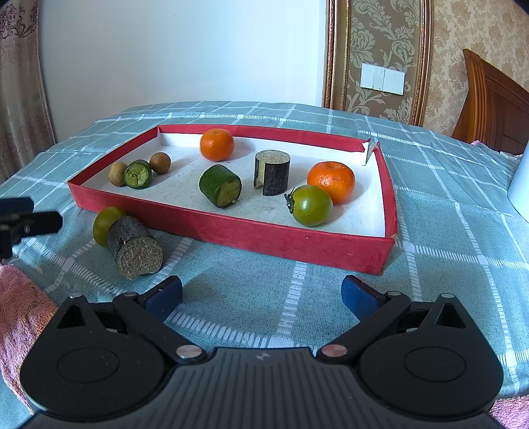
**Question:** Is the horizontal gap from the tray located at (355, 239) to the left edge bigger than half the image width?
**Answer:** yes

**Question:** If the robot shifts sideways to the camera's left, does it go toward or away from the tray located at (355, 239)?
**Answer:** away from

